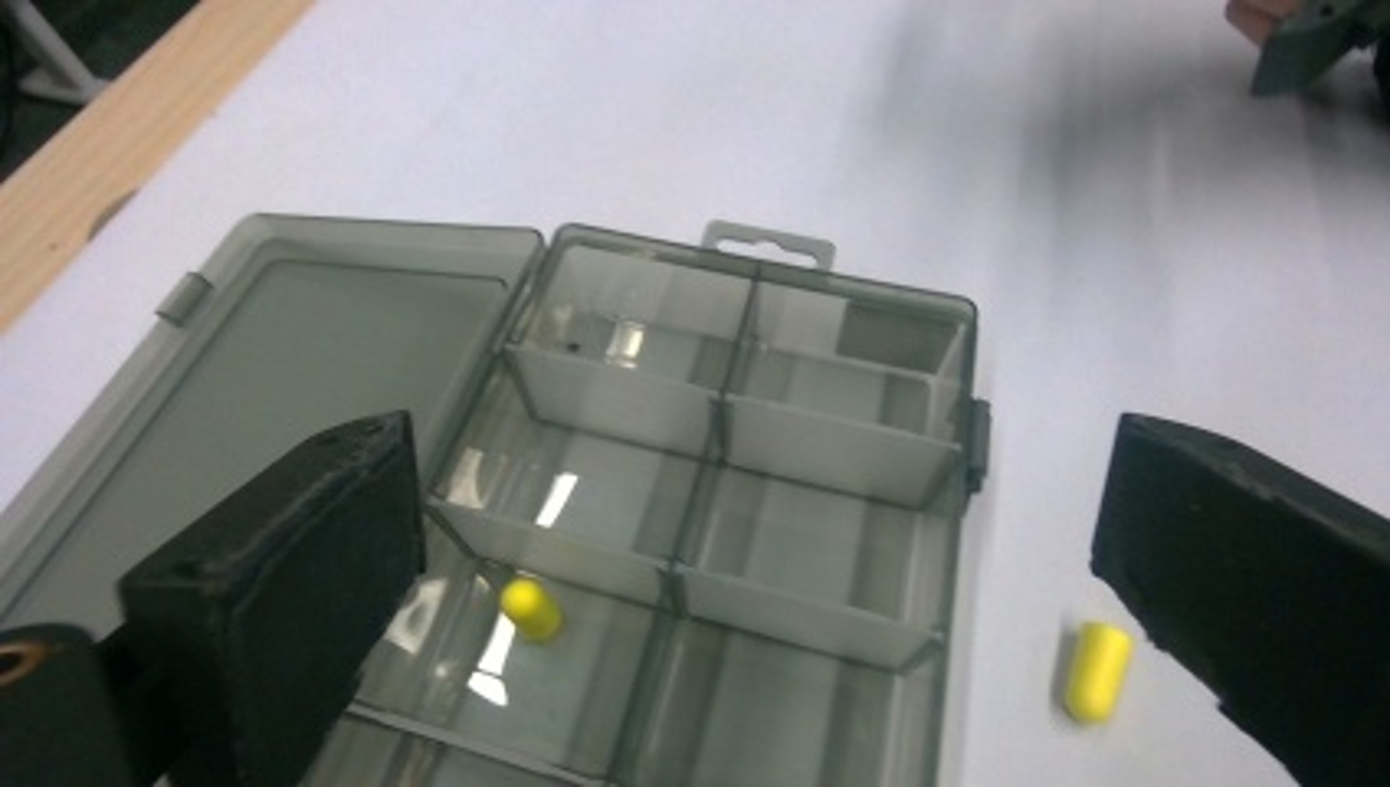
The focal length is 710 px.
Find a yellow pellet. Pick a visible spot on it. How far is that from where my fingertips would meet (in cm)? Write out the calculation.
Where the fingertips would meet: at (755, 440), depth ≈ 11.4 cm
Yellow pellet: at (1103, 644), depth ≈ 18.5 cm
Ahead = object depth - fingertip depth = 18.5 - 11.4 = 7.1 cm
Right of the fingertips ≈ 9.7 cm
Down from the fingertips ≈ 5.8 cm
Distance = sqrt(ahead^2 + right^2 + down^2) = sqrt(7.1^2 + 9.7^2 + 5.8^2) = 13.3 cm
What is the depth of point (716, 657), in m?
0.196
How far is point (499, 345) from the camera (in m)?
0.204
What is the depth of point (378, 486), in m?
0.076
